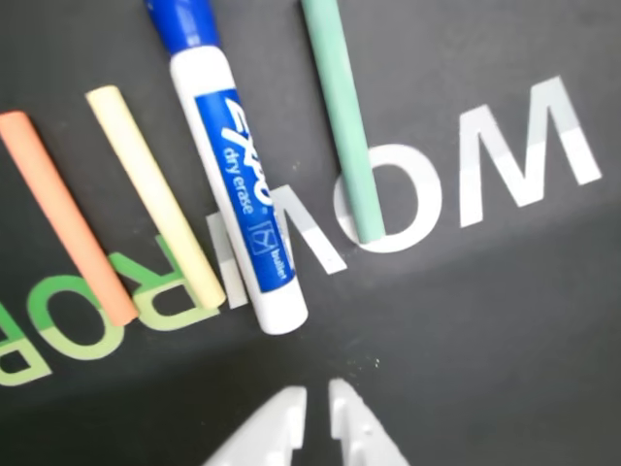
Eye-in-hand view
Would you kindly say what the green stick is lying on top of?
The green stick is lying across a white letter O on the black surface.
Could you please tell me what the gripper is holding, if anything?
The gripper is not holding anything.
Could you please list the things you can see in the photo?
Dry erase marker, orange, pale yellow and green sticks, black surface with printed letters, gripper tips
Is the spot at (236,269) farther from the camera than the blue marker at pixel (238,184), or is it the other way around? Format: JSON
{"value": "spot at (236,269)"}
